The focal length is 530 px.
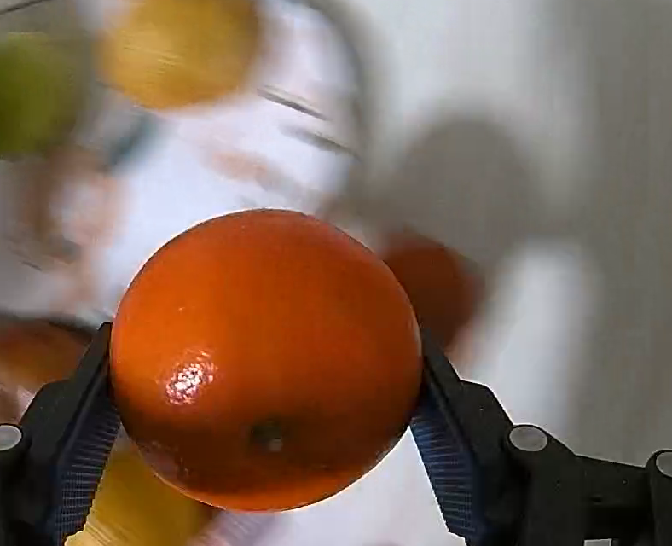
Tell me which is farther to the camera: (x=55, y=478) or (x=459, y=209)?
(x=459, y=209)

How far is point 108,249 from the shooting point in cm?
24.8

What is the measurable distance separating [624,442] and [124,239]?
0.27 m

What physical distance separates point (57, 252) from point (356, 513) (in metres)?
0.20

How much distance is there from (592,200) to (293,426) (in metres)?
0.19

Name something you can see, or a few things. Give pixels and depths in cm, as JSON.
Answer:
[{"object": "bright glossy orange", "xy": [264, 359], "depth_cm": 8.6}]

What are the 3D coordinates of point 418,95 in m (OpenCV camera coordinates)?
(0.039, -0.080, 0.232)

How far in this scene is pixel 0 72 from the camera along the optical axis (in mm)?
196

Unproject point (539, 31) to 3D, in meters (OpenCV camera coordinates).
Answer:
(0.102, -0.111, 0.222)

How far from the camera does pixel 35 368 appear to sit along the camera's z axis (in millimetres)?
203

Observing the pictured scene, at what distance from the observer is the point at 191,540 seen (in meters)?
0.20

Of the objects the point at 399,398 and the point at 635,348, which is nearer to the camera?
the point at 399,398

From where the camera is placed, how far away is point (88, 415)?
0.280ft

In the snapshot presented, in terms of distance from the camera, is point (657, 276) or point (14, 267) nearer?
point (657, 276)

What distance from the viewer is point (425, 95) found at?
0.761 feet

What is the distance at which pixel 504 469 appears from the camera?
79mm

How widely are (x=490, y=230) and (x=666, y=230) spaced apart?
0.09 m

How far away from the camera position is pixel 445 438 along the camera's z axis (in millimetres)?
93
